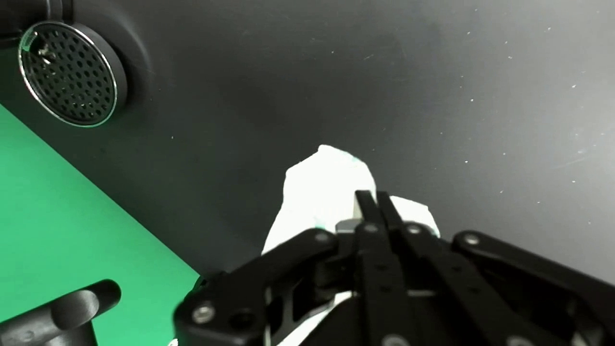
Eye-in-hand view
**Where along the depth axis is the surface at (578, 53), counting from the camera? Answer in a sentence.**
Seen from the camera, the surface at (578, 53) lies at a depth of 10.2 inches.

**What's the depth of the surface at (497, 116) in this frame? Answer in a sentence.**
In camera coordinates, the surface at (497, 116) has a depth of 11.4 inches.

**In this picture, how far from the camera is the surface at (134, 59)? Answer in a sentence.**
The camera is separated from the surface at (134, 59) by 12.7 inches.

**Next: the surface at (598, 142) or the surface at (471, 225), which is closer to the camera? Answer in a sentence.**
Looking at the surface at (598, 142) and the surface at (471, 225), what sits nearer the lens is the surface at (598, 142).

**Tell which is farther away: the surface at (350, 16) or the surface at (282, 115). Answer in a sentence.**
Looking at the surface at (350, 16) and the surface at (282, 115), the one further back is the surface at (282, 115).

